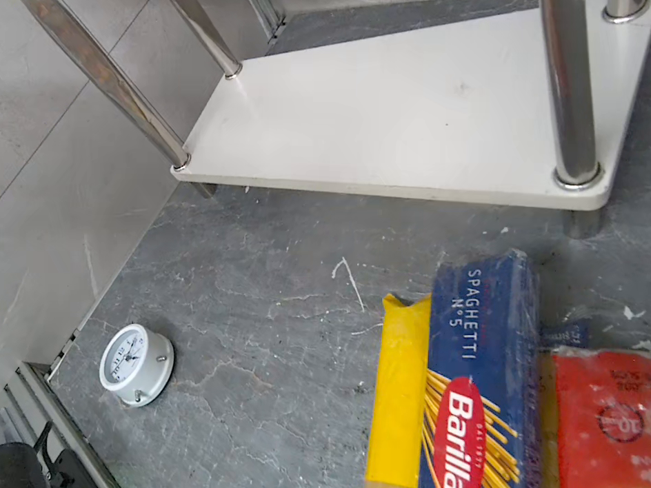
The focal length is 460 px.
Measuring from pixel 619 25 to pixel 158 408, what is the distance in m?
0.558

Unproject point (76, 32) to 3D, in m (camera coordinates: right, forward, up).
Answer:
(-0.273, 0.474, 0.216)

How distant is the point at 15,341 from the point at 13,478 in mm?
353

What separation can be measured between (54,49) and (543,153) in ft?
2.026

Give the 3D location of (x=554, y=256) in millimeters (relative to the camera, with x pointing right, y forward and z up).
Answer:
(184, 429, -11)

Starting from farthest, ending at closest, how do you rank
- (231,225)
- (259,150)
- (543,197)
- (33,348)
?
(33,348)
(231,225)
(259,150)
(543,197)

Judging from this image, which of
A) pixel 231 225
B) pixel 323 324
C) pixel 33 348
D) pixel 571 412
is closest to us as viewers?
pixel 571 412

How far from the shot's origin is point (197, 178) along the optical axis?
0.608m

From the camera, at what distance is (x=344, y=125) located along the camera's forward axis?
1.716ft

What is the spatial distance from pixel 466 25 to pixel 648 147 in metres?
0.197

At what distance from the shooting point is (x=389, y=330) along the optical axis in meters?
0.422

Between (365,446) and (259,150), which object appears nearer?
(365,446)

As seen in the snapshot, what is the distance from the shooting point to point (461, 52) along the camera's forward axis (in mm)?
502

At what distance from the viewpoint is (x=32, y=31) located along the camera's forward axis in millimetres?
584

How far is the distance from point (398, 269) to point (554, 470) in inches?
8.14

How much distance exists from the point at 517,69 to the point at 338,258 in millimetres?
231

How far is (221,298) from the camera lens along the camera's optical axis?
1.833 feet

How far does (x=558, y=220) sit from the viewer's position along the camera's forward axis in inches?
17.48

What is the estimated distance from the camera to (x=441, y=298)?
382 millimetres

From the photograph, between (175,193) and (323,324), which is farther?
(175,193)

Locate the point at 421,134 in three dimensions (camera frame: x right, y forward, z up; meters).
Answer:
(0.084, 0.470, 0.096)

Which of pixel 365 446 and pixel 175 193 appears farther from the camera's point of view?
pixel 175 193

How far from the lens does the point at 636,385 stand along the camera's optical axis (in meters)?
0.307
